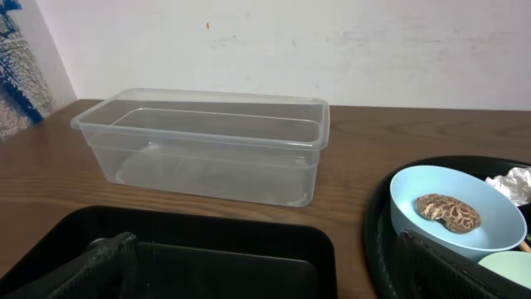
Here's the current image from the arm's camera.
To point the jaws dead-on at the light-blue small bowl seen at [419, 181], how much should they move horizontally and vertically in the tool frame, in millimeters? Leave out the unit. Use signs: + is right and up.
189, -110
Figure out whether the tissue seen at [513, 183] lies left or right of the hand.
right
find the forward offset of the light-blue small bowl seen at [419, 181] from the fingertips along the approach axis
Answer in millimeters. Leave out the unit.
211
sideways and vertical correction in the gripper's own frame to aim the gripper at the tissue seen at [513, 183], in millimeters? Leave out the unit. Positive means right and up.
298, -107
